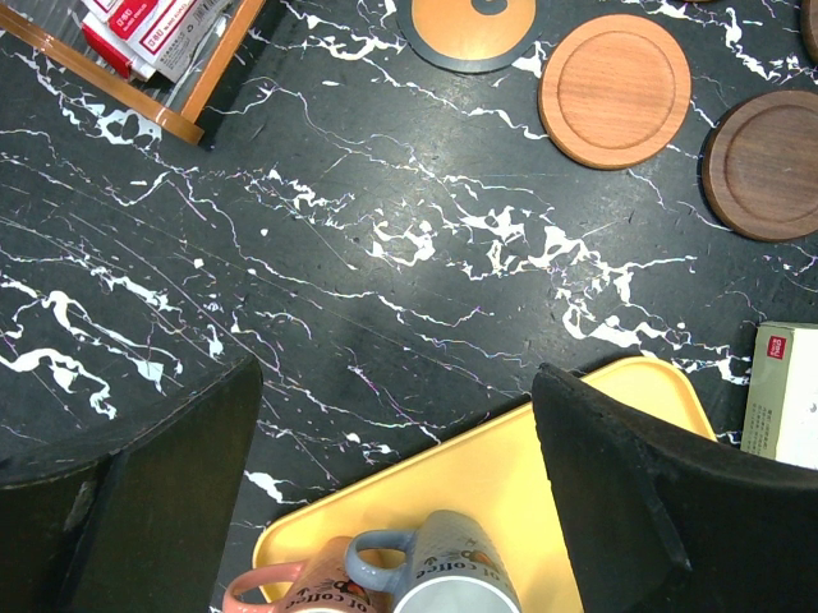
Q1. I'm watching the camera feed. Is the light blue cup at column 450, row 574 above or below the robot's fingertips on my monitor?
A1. below

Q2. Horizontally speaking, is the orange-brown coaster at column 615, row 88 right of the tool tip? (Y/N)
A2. Y

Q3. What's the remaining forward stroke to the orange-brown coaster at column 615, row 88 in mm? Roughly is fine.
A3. 214 mm

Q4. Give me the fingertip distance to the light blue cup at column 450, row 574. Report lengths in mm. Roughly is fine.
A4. 150 mm

